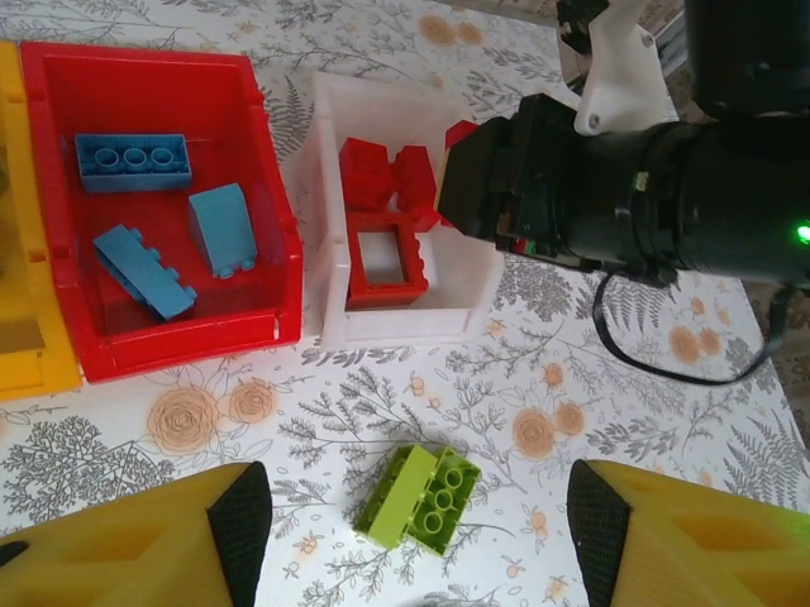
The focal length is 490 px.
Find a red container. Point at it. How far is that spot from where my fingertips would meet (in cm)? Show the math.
Where the fingertips would meet: pixel (418, 484), depth ≈ 9.4 cm
Red container: pixel (85, 89), depth ≈ 28.5 cm
Ahead = object depth - fingertip depth = 28.5 - 9.4 = 19.1 cm
Right of the fingertips ≈ -19.1 cm
Down from the fingertips ≈ -16.0 cm
Distance = √(ahead² + right² + down²) = √(19.1² + (-19.1)² + (-16.0)²) = 31.4 cm
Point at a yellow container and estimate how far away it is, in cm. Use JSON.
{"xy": [38, 361], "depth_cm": 24.5}
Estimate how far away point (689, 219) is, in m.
0.170
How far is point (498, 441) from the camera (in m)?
0.384
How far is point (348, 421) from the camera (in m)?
0.343
